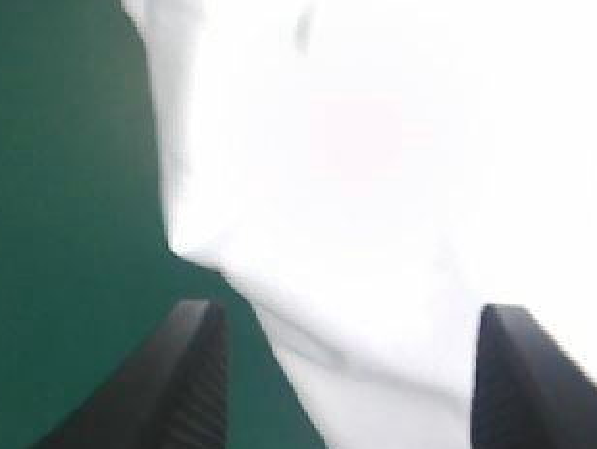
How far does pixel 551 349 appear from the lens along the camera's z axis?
0.107 m

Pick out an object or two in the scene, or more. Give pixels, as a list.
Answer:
- T-shirt [457,89]

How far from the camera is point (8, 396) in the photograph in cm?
31.5

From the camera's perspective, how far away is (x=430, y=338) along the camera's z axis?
25.5 cm

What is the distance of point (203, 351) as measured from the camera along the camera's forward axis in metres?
0.107

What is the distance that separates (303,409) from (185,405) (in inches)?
7.52

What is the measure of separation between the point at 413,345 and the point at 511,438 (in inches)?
6.06

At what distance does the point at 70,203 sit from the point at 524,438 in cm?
23.9

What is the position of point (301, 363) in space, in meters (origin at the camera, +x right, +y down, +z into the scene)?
(0.001, 0.038, 0.270)

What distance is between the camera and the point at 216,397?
0.393ft

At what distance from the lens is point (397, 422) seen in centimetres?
26.5

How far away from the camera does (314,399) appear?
10.63 inches

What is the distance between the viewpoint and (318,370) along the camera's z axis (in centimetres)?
26.9

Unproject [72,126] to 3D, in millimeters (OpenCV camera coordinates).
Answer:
(-75, -33, 316)

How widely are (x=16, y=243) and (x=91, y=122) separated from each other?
4.6 centimetres
